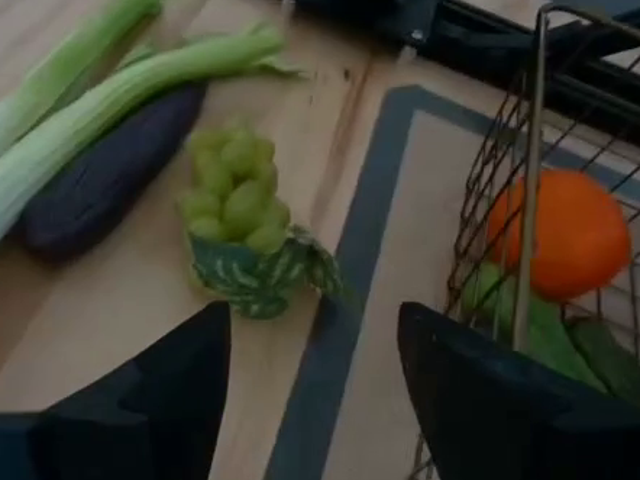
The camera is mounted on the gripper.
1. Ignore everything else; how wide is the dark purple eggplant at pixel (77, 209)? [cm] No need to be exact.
4
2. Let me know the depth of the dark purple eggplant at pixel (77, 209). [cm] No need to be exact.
23
